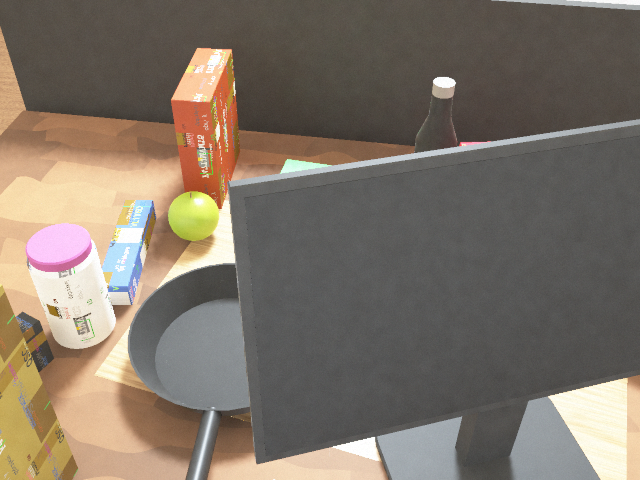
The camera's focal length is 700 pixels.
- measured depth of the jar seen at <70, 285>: 81.7 centimeters.
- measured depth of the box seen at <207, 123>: 100.7 centimeters.
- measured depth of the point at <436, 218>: 48.8 centimeters.
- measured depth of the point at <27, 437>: 65.5 centimeters.
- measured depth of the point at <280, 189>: 43.6 centimeters.
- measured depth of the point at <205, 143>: 103.0 centimeters.
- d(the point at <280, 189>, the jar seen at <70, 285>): 47.3 centimeters.
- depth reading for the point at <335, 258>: 48.8 centimeters.
